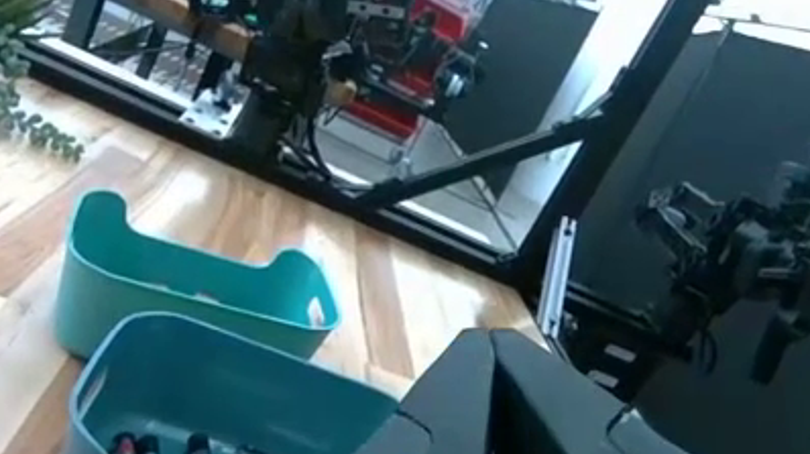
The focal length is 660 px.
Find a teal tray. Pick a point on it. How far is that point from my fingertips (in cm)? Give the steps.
Where the fingertips would meet: at (497, 362), depth ≈ 11.0 cm
Teal tray: at (149, 263), depth ≈ 42.1 cm
Ahead = object depth - fingertip depth = 42.1 - 11.0 = 31.1 cm
Right of the fingertips ≈ -19.3 cm
Down from the fingertips ≈ -0.8 cm
Distance = √(ahead² + right² + down²) = √(31.1² + (-19.3)² + (-0.8)²) = 36.6 cm
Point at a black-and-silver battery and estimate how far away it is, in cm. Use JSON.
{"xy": [149, 444], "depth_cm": 31.1}
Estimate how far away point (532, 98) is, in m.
3.784
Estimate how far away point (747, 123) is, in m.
2.699
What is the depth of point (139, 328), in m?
0.308
